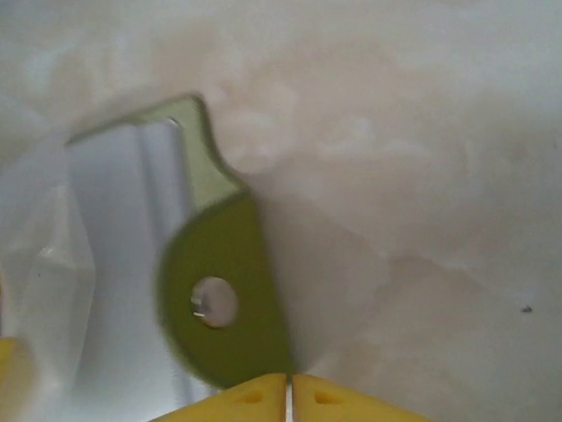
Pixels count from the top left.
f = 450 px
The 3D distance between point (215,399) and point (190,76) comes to 85 millimetres.
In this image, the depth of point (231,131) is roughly 117 millimetres.
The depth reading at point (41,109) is 149 millimetres.
